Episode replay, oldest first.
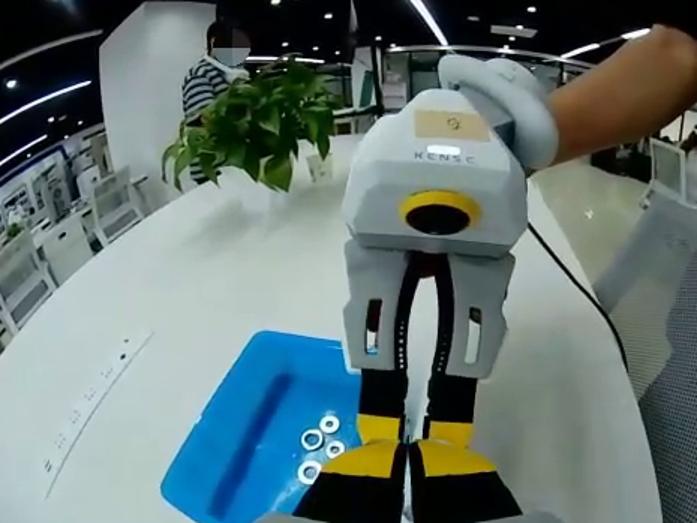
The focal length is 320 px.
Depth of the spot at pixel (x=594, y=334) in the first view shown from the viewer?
About 25.7 centimetres.

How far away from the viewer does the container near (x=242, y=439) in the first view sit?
About 22.0 centimetres.

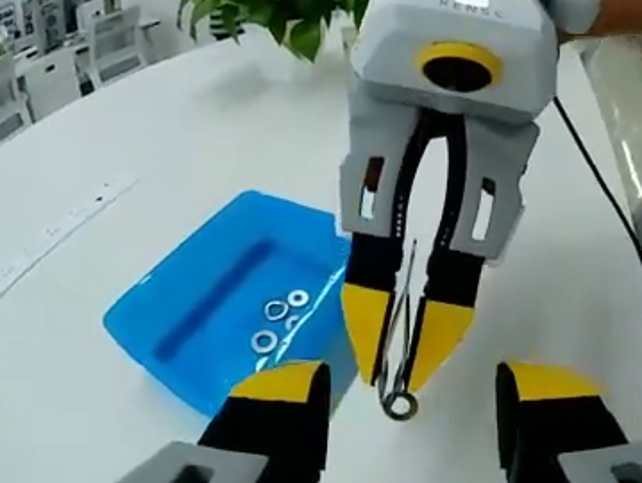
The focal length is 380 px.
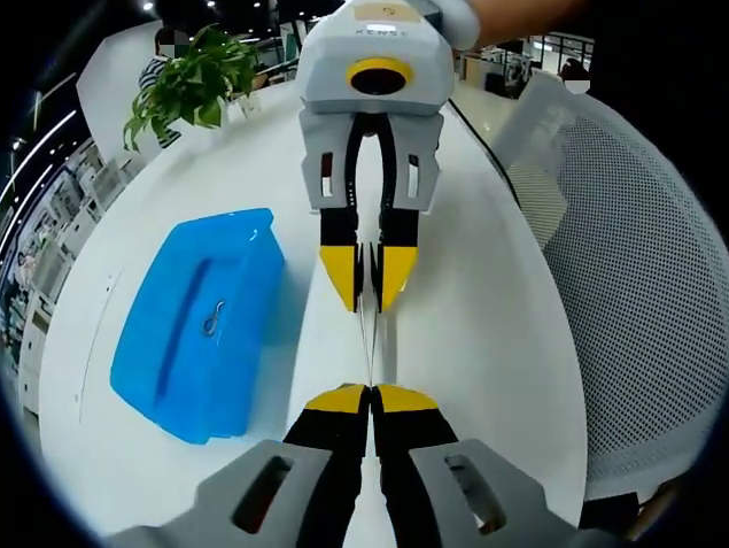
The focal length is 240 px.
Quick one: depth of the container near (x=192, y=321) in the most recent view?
About 17.6 centimetres.

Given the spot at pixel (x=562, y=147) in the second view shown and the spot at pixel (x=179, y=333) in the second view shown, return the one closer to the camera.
The spot at pixel (x=179, y=333) in the second view shown.

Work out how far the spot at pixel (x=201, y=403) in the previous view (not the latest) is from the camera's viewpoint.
About 17.4 centimetres.

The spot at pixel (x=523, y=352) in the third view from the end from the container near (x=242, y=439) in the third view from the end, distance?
About 26.9 centimetres.

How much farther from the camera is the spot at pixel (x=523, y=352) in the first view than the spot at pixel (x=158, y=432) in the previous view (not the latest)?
5.1 centimetres.

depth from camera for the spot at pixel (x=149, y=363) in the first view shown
About 32.4 centimetres.

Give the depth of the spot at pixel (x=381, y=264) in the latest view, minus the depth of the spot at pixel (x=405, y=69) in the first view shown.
-520.4 centimetres.

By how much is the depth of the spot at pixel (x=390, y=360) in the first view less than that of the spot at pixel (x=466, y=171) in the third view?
12.3 centimetres.

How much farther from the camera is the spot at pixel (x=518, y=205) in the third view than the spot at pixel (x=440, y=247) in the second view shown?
8.0 centimetres.

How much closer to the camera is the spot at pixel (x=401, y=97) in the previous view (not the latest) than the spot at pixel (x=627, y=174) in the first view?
323.4 centimetres.

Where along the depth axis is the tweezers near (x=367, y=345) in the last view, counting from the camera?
About 15.5 centimetres.

